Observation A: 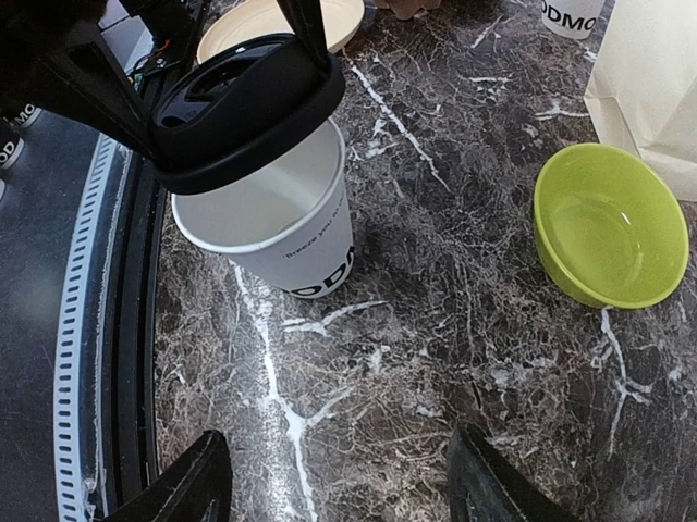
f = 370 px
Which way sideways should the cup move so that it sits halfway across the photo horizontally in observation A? left
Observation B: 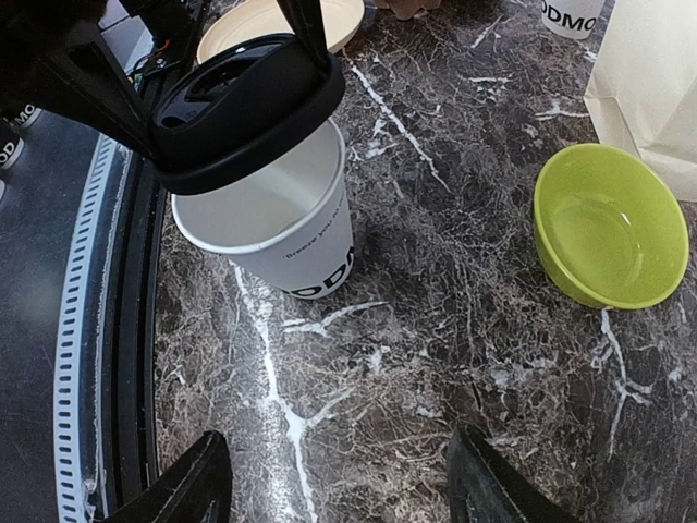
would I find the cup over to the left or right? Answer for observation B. right
